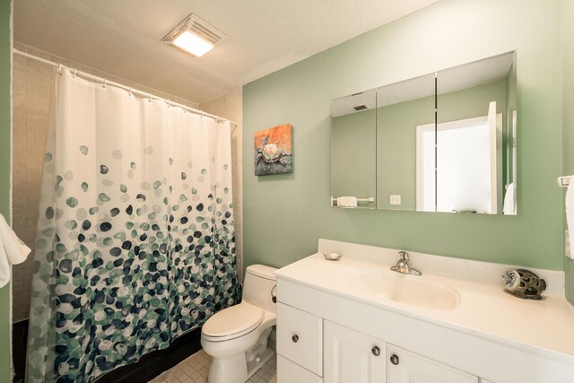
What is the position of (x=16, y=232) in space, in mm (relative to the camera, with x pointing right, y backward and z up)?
(-1831, -1486, -279)

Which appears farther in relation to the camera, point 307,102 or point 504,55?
point 307,102

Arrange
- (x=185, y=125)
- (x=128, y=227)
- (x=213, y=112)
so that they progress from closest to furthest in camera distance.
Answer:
(x=128, y=227)
(x=185, y=125)
(x=213, y=112)

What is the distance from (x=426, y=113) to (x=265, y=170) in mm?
1208

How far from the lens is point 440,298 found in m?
1.05

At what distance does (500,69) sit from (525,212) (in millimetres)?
666

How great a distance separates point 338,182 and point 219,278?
4.44 feet

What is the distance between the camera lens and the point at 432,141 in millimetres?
1180

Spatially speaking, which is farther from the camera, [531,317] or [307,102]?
[307,102]

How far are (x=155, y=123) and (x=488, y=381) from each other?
211 centimetres

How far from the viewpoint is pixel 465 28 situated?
43.5 inches

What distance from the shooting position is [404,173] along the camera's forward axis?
50.0 inches

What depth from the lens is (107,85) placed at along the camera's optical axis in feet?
4.51

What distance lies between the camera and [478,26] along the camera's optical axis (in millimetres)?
1075

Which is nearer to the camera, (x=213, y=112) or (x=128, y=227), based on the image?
(x=128, y=227)

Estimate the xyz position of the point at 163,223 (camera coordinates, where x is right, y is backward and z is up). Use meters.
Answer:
(-0.89, -1.58, -0.23)

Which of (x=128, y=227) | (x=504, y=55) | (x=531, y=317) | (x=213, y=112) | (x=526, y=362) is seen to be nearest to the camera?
(x=526, y=362)

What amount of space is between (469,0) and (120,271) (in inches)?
97.3

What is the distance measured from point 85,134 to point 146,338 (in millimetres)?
1367

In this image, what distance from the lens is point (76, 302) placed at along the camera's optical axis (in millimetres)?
1197

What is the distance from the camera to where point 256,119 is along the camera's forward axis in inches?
78.3

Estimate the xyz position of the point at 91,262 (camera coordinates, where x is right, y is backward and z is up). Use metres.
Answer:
(-1.15, -1.29, -0.42)

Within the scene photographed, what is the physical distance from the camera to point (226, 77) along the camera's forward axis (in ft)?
6.39
